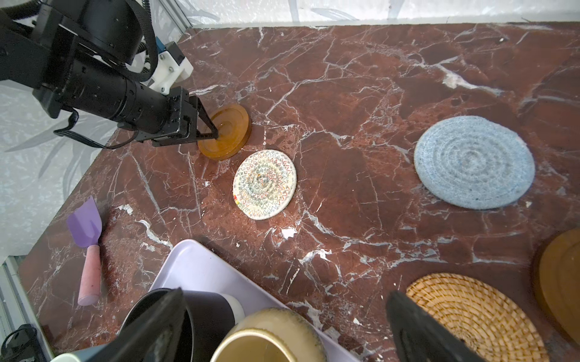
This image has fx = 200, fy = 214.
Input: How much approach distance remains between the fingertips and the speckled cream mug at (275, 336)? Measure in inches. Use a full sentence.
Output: In the pointing direction, the distance still to close between the jaws and the speckled cream mug at (275, 336) is 1.1 inches.
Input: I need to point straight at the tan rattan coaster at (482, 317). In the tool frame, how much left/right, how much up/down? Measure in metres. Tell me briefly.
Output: The gripper should go 0.182 metres right and 0.097 metres down.
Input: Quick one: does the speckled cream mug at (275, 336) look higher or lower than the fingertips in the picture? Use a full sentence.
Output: In the picture, the speckled cream mug at (275, 336) appears lower than the fingertips.
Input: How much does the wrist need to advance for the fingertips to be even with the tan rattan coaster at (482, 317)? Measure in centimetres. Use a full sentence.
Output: Along the tool axis, the tan rattan coaster at (482, 317) sits beyond the tool tip by 4.9 centimetres.
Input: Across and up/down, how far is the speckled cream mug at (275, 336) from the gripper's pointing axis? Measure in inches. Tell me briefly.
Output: Shift 0.2 inches left and 3.2 inches down.
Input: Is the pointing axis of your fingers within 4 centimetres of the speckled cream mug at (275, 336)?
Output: no
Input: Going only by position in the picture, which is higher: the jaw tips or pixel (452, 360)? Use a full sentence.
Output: The jaw tips are higher in the picture.
